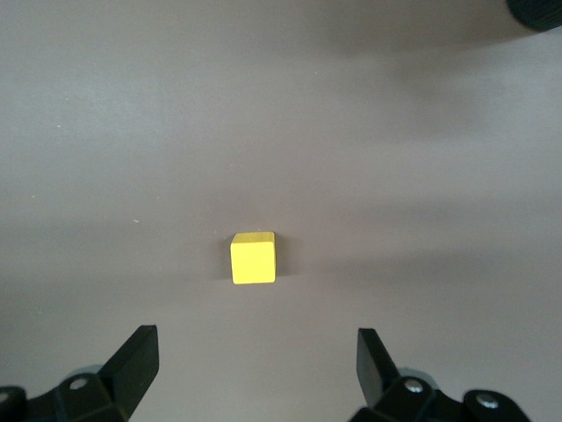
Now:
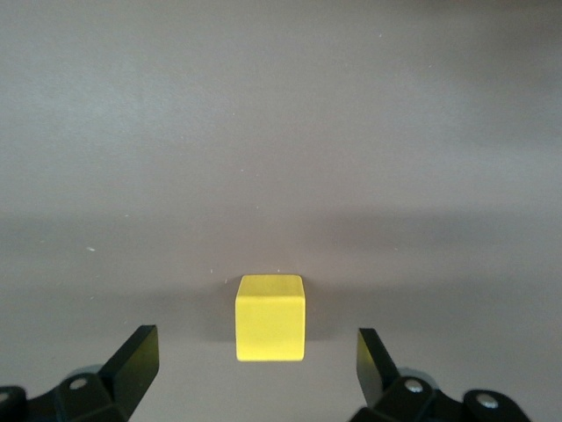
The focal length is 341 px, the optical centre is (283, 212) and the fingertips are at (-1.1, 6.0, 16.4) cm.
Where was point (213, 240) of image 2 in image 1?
[215, 211]
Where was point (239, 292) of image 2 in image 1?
[232, 242]
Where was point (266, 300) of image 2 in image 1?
[249, 244]
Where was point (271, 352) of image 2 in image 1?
[255, 277]
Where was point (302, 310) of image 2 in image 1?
[272, 250]
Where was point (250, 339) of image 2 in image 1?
[241, 270]
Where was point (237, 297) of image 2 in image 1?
[231, 244]
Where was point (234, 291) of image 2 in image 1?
[229, 243]
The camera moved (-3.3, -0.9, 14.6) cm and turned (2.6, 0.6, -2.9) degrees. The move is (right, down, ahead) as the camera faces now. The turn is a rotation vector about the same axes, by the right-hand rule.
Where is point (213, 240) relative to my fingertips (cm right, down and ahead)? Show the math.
Match in image 1: (215, 211)
Lens distortion: small
Without the rotation = (215, 211) rotated by (-2.6, -0.6, 2.9) degrees = (211, 223)
Parallax in y = 223 - 240 = -17 px
Pixels from centre = 223 - 212 = 11 px
Depth = (focal length * move down - pixels from centre * move ahead) / parallax = (341 * (-0.9) - 11 * 14.6) / (-17) = (-306.9 - 160.6) / (-17) = -467.5 / (-17) = 27.5 cm
Right of the camera = (x - centre x) * depth / focal length = (213 - 283) * 27.5 / 341 = -5.6 cm
Down from the camera = (y - centre y) * depth / focal length = (240 - 212) * 27.5 / 341 = 2.3 cm
From the fingertips = (right, down, depth) - fingertips = (-5.6, 2.3, 27.5) - (-1.1, 6.0, 16.4) = (-4.5, -3.7, 11.1) cm
Between the fingers? no
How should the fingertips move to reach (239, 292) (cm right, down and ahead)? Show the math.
Match in image 1: (232, 242)
Lens distortion: small
Without the rotation = (232, 242) rotated by (-2.6, -0.6, 2.9) degrees = (226, 255)
Parallax in y = 255 - 292 = -37 px
Pixels from centre = 255 - 212 = 43 px
Depth = (focal length * move down - pixels from centre * move ahead) / parallax = (341 * (-0.9) - 43 * 14.6) / (-37) = (-306.9 - 627.8) / (-37) = -934.7 / (-37) = 25.3 cm
Right of the camera = (x - centre x) * depth / focal length = (239 - 283) * 25.3 / 341 = -3.3 cm
Down from the camera = (y - centre y) * depth / focal length = (292 - 212) * 25.3 / 341 = 5.9 cm
From the fingertips = (right, down, depth) - fingertips = (-3.3, 5.9, 25.3) - (-1.1, 6.0, 16.4) = (-2.2, -0.1, 8.9) cm
Between the fingers? no
